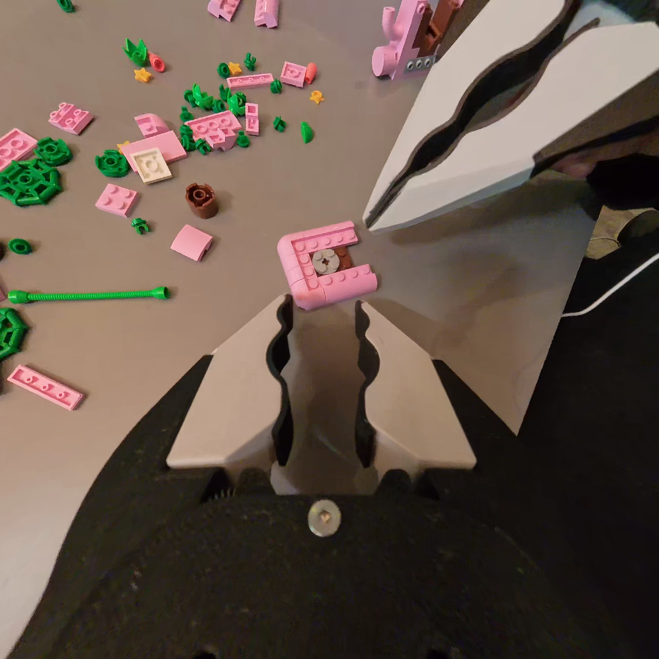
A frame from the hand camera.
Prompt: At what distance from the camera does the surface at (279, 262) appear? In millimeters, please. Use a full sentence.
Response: From where the picture was taken, the surface at (279, 262) is about 164 mm away.

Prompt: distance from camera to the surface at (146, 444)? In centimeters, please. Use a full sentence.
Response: From where the picture was taken, the surface at (146, 444) is about 6.7 cm away.

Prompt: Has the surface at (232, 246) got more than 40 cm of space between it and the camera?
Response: No.

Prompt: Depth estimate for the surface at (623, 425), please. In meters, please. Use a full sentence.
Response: From the viewpoint of this photo, the surface at (623, 425) is 0.139 m away.

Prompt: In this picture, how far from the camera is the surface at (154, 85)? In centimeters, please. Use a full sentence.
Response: From where the picture was taken, the surface at (154, 85) is about 18.4 cm away.

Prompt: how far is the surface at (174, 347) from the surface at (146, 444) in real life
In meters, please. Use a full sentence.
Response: The vector from the surface at (146, 444) to the surface at (174, 347) has a length of 0.086 m.

